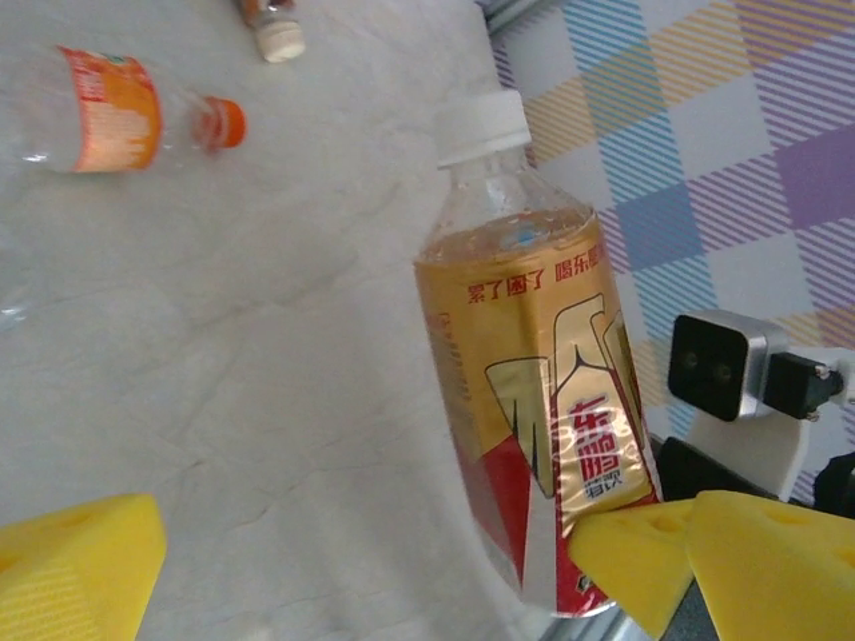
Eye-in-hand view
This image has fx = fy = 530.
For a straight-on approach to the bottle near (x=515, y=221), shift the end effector 2.9 centimetres right and 3.0 centimetres up.
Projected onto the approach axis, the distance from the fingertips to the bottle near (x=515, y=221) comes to 9.0 centimetres.
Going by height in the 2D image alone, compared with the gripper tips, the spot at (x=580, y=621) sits lower.
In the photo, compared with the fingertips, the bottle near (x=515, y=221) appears higher.
